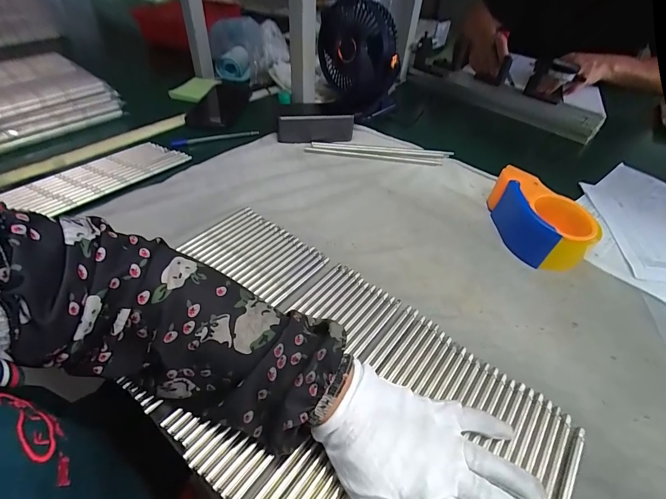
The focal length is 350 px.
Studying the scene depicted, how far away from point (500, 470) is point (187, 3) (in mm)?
887

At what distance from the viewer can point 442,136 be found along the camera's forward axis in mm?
762

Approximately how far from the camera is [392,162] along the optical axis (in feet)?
1.91

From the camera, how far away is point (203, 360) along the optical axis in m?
0.24

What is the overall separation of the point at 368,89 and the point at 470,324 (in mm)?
460

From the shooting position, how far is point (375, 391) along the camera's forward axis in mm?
255

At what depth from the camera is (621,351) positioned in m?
0.35

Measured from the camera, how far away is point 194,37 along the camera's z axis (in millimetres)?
758

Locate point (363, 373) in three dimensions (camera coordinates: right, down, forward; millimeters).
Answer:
(23, 92, 260)

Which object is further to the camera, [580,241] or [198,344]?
[580,241]

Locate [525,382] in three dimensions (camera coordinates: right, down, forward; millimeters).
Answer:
(175, 120, 316)

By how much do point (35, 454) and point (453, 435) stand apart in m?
0.26

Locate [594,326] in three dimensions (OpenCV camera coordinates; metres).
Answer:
(0.275, 0.081, 0.366)

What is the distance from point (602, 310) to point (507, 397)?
17.7 centimetres

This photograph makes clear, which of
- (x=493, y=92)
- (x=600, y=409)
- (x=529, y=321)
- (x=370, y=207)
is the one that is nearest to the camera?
(x=600, y=409)

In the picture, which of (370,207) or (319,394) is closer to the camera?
(319,394)

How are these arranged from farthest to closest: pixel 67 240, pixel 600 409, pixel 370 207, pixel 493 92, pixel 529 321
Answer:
pixel 493 92 → pixel 370 207 → pixel 529 321 → pixel 600 409 → pixel 67 240

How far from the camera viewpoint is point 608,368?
0.34 m

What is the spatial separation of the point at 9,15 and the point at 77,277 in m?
1.19

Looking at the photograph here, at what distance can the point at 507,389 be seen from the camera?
31.0 cm

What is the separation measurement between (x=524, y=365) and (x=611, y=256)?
237mm

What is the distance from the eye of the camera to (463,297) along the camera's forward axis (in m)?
0.38

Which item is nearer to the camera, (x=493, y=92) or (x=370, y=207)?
(x=370, y=207)
